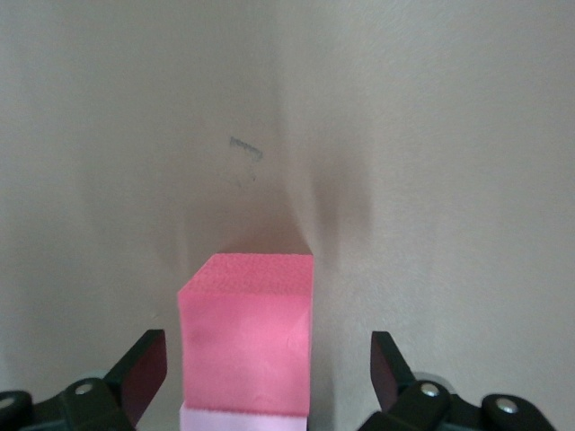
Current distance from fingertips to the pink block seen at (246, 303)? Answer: 33 millimeters
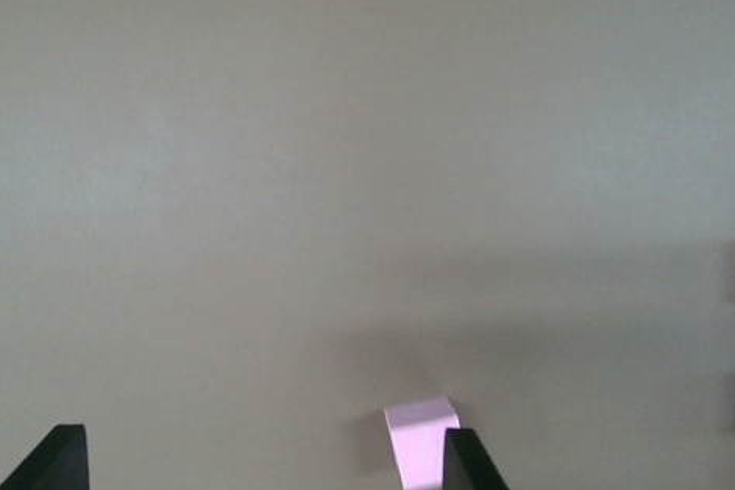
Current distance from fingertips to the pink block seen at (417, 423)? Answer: 432 millimeters
